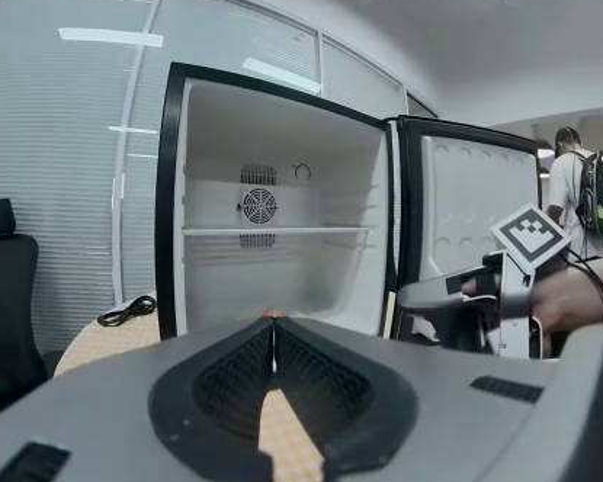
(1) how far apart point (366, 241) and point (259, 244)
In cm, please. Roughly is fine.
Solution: 24 cm
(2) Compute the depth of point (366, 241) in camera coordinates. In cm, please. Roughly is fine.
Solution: 46 cm
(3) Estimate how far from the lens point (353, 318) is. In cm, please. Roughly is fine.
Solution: 50 cm
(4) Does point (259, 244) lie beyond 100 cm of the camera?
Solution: No
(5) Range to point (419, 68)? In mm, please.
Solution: 2023 mm
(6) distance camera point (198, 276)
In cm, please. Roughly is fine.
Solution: 44 cm
